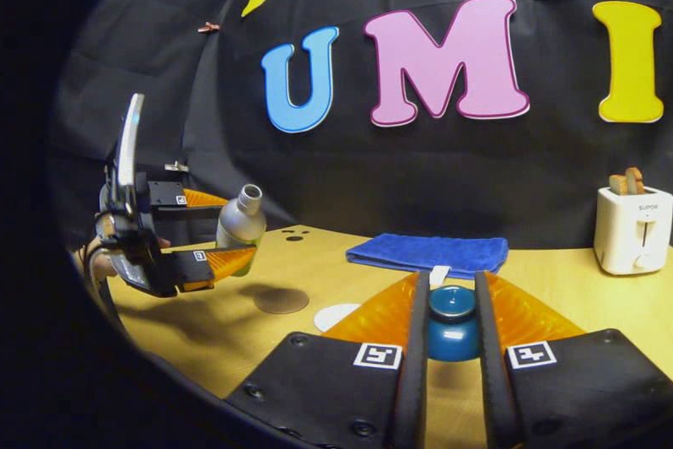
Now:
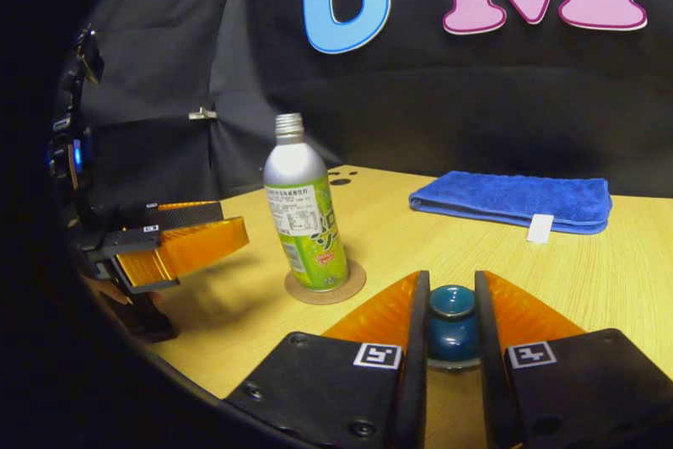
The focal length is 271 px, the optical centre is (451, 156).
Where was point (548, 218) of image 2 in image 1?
[445, 268]
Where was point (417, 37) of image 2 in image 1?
[352, 126]
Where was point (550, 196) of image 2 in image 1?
[453, 252]
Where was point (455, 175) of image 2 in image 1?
[386, 236]
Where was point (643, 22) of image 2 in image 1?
[525, 107]
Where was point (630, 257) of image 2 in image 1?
hidden
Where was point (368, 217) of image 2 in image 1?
[313, 266]
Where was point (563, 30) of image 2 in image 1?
[461, 121]
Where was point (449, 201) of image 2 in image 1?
[376, 256]
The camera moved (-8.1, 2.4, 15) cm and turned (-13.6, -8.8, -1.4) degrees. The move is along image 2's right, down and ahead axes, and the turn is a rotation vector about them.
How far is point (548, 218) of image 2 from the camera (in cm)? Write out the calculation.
Match in image 1: (445, 268)
Lens distortion: too large to triangulate
Depth by eye ~ 37.8 cm
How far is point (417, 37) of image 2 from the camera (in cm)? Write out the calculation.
Match in image 1: (352, 126)
Lens distortion: too large to triangulate
Depth by eye ~ 51.5 cm
